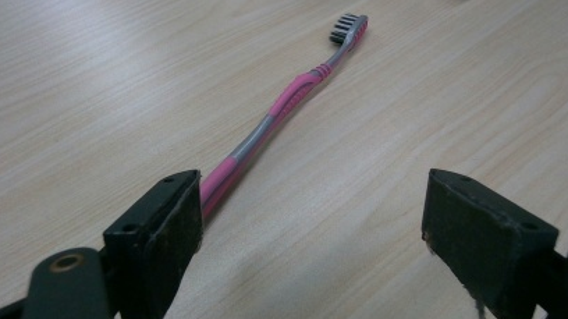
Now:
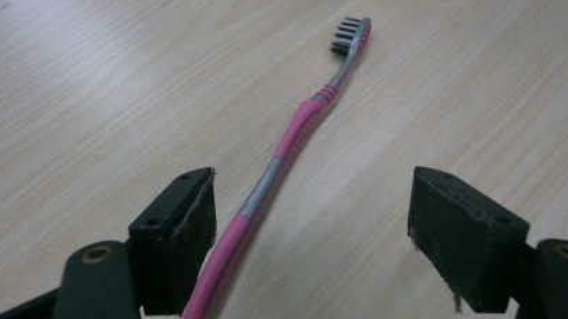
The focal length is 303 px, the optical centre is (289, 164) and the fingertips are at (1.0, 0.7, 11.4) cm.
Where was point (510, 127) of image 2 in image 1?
[482, 114]
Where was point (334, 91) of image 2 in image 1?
[328, 69]
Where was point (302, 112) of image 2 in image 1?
[297, 82]
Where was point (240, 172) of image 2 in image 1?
[235, 129]
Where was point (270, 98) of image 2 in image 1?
[271, 73]
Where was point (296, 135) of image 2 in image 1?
[288, 100]
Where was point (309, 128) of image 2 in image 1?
[301, 98]
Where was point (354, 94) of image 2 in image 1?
[345, 76]
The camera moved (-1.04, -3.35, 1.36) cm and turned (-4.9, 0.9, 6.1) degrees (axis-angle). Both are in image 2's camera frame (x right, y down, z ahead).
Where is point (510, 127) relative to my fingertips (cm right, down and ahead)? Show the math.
Match in image 1: (482, 114)
Lens distortion: small
Without the rotation = (482, 114) rotated by (4.9, -0.9, -6.1) degrees = (471, 67)
Shift in y = 67 - 127 = -60 px
Pixels from centre = 67 - 164 = -97 px
Depth = (focal length × move down - pixels from centre × move ahead) / shift = (303 × (-3.35) - (-97) × 1.36) / (-60) = (-1015.05 - (-131.92)) / (-60) = -883.13 / (-60) = 14.7 cm
Right of the camera = (x - centre x) × depth / focal length = (510 - 289) × 14.7 / 303 = 10.7 cm
Down from the camera = (y - centre y) × depth / focal length = (127 - 164) × 14.7 / 303 = -1.8 cm
Offset = (right, down, depth) - fingertips = (10.7, -1.8, 14.7) - (1.0, 0.7, 11.4) = (9.7, -2.5, 3.3) cm
Between the fingers? no
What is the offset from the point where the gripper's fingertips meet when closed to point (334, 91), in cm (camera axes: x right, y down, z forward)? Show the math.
Match in image 1: (328, 69)
Lens distortion: small
Without the rotation = (328, 69) rotated by (4.9, -0.9, -6.1) degrees = (312, 36)
Shift in y = 36 - 91 = -55 px
Pixels from centre = 36 - 164 = -128 px
Depth = (focal length × move down - pixels from centre × move ahead) / shift = (303 × (-3.35) - (-128) × 1.36) / (-55) = (-1015.05 - (-174.08)) / (-55) = -840.97 / (-55) = 15.3 cm
Right of the camera = (x - centre x) × depth / focal length = (334 - 289) × 15.3 / 303 = 2.3 cm
Down from the camera = (y - centre y) × depth / focal length = (91 - 164) × 15.3 / 303 = -3.7 cm
Offset = (right, down, depth) - fingertips = (2.3, -3.7, 15.3) - (1.0, 0.7, 11.4) = (1.3, -4.4, 3.9) cm
Between the fingers? no
